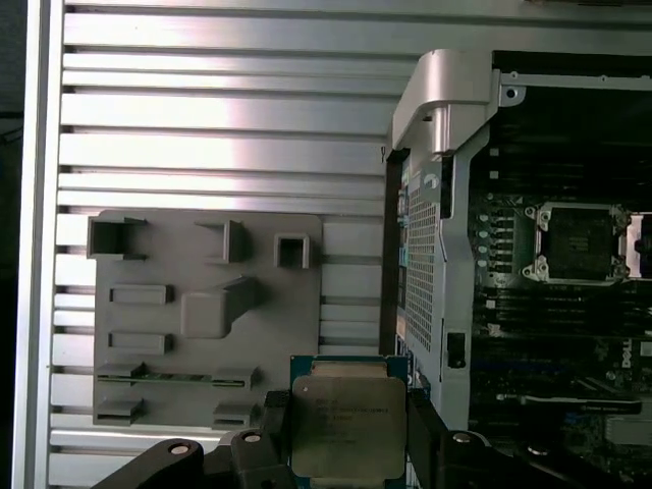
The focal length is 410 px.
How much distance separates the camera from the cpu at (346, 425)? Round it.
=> 15 cm.
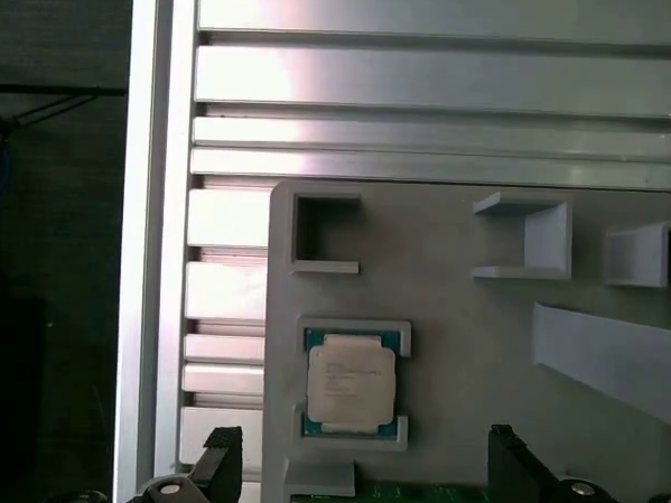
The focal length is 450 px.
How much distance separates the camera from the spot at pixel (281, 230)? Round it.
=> 24 cm.
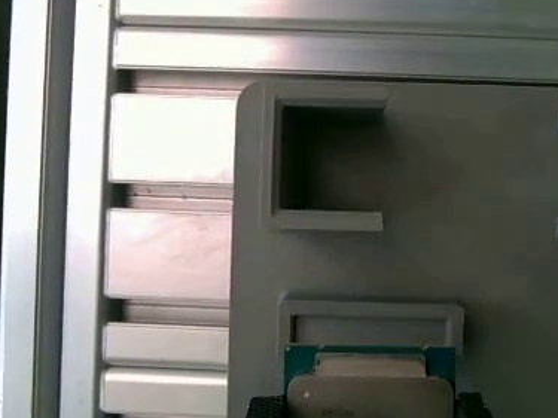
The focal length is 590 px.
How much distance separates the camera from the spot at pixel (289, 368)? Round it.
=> 15 cm.
